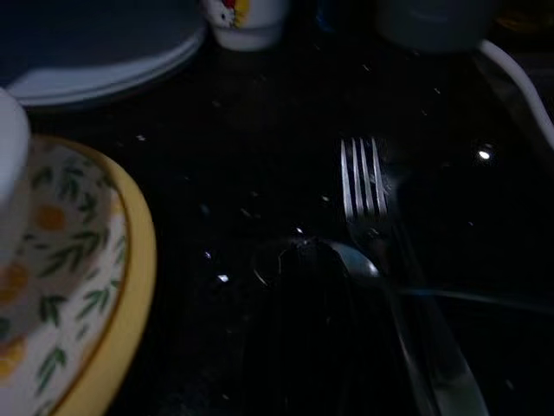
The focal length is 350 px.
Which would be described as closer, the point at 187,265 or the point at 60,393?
the point at 60,393

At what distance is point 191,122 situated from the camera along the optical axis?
0.26 m

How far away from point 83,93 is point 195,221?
0.519 feet

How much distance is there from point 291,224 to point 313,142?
74 millimetres

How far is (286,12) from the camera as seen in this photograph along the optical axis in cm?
33.0

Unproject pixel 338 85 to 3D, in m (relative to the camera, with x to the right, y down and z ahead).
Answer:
(0.049, -0.102, 0.293)

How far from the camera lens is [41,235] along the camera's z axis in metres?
0.17

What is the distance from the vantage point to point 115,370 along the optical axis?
0.13 metres

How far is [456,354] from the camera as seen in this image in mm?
145

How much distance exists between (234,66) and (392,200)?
19.8 centimetres

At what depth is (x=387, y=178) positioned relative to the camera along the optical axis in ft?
0.70

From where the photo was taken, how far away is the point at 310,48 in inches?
13.33

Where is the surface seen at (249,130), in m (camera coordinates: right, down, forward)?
(-0.021, -0.055, 0.251)

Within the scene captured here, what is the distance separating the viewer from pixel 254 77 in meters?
0.30

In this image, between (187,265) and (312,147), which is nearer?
(187,265)

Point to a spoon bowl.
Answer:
(351,259)

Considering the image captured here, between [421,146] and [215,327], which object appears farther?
[421,146]

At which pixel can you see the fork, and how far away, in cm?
[359, 177], 21.4 cm

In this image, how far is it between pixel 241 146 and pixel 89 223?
108 millimetres
